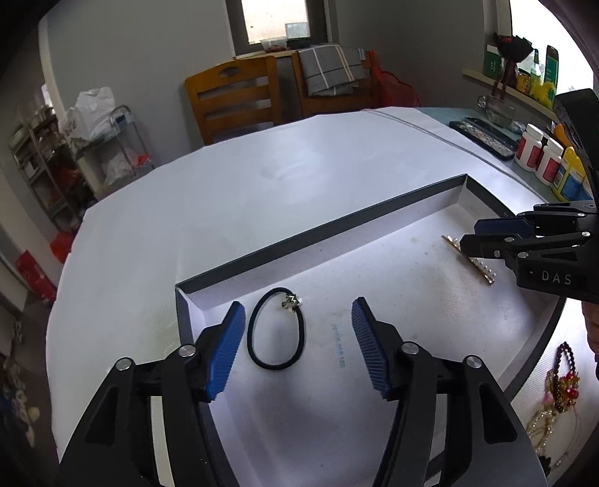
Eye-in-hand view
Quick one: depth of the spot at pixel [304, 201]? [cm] 25 cm.
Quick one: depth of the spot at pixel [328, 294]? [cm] 17 cm.
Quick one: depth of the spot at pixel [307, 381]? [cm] 13 cm.
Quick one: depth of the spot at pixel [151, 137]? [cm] 85 cm.
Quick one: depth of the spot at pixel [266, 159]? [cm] 32 cm.
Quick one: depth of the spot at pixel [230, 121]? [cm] 90 cm.
